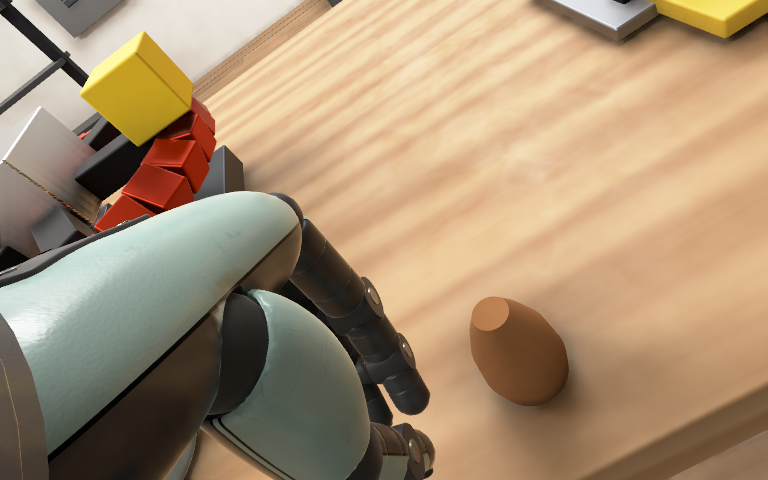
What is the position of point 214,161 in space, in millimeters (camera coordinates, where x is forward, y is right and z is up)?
(499, -171, 79)

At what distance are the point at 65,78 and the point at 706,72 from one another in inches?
169.50

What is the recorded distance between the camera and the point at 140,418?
2.45 inches

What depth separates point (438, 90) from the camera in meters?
0.433

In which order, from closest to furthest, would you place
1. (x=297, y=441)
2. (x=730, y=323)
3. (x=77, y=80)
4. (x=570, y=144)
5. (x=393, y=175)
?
(x=297, y=441) → (x=730, y=323) → (x=570, y=144) → (x=393, y=175) → (x=77, y=80)

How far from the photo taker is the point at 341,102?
516mm

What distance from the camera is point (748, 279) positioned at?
212 mm

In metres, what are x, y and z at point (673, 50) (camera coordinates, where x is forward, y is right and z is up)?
(0.318, 0.187, 0.122)

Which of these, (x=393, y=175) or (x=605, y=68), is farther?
(x=393, y=175)

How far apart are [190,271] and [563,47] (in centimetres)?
37.6

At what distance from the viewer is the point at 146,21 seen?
3518 mm

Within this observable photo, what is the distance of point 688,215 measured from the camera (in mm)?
244

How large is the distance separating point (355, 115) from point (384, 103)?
33 millimetres

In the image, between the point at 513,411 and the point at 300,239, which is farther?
the point at 513,411

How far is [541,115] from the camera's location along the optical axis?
0.344 metres

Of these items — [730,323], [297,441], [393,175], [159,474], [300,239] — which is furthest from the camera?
[393,175]

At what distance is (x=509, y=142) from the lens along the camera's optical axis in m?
0.344

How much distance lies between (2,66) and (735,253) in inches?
176.40

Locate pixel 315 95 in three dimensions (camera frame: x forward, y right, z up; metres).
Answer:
(0.561, -0.078, 0.164)

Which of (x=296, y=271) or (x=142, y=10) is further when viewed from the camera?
(x=142, y=10)

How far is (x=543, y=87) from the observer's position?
0.362 metres

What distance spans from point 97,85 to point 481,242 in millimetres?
271

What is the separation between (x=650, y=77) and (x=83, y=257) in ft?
1.109
